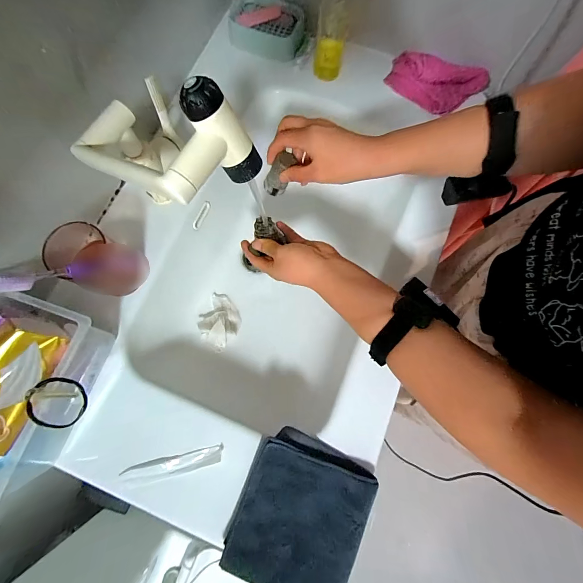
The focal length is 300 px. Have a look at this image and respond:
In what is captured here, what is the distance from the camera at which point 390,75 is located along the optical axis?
1.769 ft

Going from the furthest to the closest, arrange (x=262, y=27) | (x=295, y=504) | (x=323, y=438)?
(x=262, y=27) > (x=323, y=438) > (x=295, y=504)

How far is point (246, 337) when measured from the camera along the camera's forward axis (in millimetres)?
543

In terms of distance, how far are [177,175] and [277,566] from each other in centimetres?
42.4

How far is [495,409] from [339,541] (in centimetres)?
25.7

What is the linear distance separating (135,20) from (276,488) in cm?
75.9

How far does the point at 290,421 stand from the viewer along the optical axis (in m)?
0.421

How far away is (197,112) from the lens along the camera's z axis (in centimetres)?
22.7

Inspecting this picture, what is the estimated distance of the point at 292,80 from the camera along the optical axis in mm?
538

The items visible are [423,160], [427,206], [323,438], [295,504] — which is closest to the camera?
[423,160]

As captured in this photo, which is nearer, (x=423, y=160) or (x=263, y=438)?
(x=423, y=160)

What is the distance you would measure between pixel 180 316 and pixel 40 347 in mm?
232

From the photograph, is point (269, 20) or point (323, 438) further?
point (269, 20)

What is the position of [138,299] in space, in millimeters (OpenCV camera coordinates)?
(-242, 12, 479)

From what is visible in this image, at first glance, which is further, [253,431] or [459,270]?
[459,270]

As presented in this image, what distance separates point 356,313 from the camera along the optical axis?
313 mm

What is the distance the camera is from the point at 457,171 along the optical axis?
331 millimetres

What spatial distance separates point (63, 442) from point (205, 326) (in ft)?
0.794

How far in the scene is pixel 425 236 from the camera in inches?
18.50

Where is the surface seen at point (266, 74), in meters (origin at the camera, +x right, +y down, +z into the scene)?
(-0.047, -0.402, 0.560)

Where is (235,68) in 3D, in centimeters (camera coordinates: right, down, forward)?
(-10.5, -41.8, 56.6)

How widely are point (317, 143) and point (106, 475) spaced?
48.2cm

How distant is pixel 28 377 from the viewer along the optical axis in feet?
1.004
